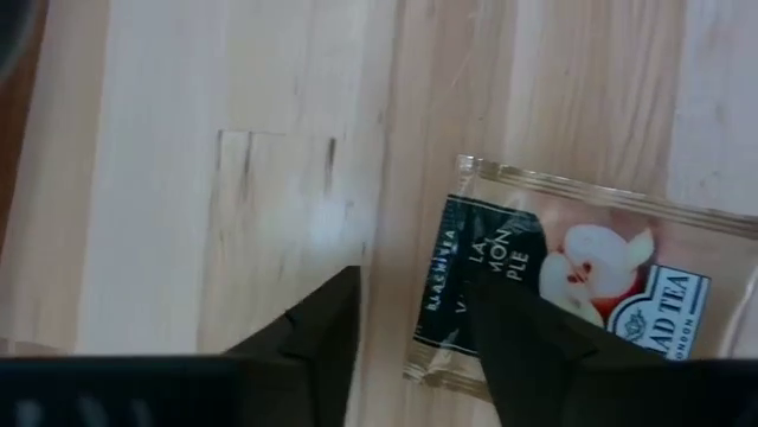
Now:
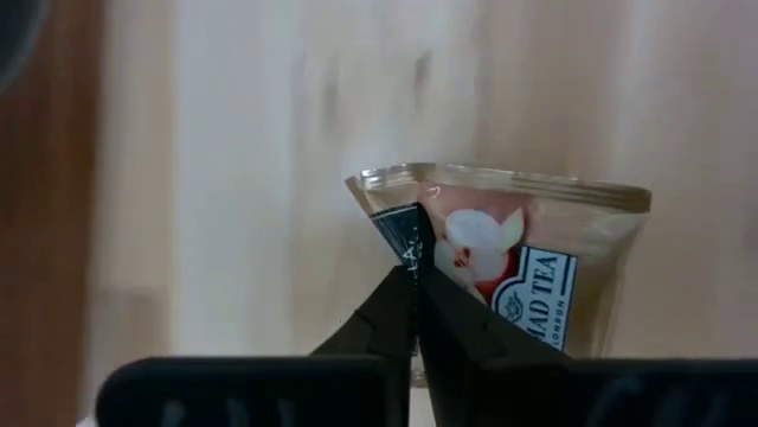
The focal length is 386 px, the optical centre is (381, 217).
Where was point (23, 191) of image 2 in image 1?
out of view
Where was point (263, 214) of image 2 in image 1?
[164, 270]
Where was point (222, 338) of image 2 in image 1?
hidden
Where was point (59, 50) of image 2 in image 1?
out of view
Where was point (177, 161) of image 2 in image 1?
[81, 213]
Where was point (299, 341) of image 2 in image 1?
hidden
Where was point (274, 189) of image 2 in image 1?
[176, 246]
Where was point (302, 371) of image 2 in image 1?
on the gripper
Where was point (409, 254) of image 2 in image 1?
moved
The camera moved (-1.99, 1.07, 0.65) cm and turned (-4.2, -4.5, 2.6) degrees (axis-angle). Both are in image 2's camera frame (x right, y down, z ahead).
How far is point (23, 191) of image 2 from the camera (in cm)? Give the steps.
Match in image 1: out of view, so can't triangulate
Estimated depth ~ 11.4 cm
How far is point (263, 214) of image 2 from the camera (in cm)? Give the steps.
Match in image 1: (164, 270)
Lens distortion: small
Without the rotation = (164, 270) rotated by (4.2, 4.5, -2.6) degrees = (206, 249)
Parallax in x = 206 - 263 = -57 px
Pixels from centre = 206 - 381 = -175 px
Depth = (focal length * move right - pixels from centre * move ahead) / parallax = (386 * (-1.99) - (-175) * 0.65) / (-57) = (-768.14 - (-113.75)) / (-57) = -654.39 / (-57) = 11.5 cm
